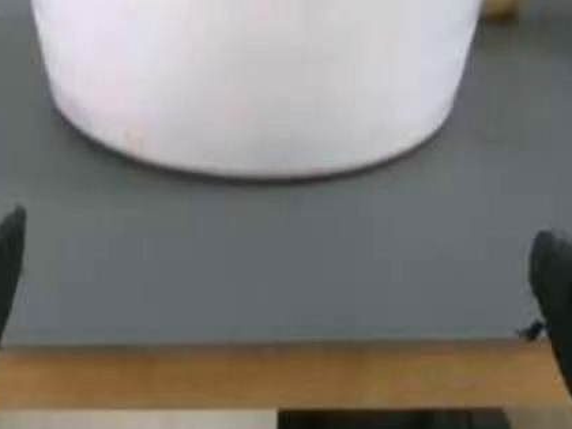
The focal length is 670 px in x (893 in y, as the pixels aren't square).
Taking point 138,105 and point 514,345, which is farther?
point 138,105

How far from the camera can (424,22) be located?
0.250 metres

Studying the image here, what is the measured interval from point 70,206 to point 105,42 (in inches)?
1.84

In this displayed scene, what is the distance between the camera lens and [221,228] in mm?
230

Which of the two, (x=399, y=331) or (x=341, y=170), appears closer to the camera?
(x=399, y=331)

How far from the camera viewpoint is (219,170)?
0.252 metres

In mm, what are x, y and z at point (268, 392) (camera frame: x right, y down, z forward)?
(-6, 41, 199)

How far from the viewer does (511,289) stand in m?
0.213

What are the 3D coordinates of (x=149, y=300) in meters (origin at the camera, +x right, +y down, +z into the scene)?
(-0.042, 0.020, 0.198)

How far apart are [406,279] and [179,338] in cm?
7.5

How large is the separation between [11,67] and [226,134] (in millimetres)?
160

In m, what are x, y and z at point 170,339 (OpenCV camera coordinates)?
(-0.033, 0.027, 0.187)

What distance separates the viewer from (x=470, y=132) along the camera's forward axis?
0.299 metres

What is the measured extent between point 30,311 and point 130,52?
81mm

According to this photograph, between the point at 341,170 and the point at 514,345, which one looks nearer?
the point at 514,345

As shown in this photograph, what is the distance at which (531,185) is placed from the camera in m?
0.264

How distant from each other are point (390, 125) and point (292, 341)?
10.0 cm

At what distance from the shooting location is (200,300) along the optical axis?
0.200 m

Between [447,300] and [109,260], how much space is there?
0.352 ft

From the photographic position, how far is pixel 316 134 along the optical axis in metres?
0.251

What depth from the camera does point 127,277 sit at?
206 mm
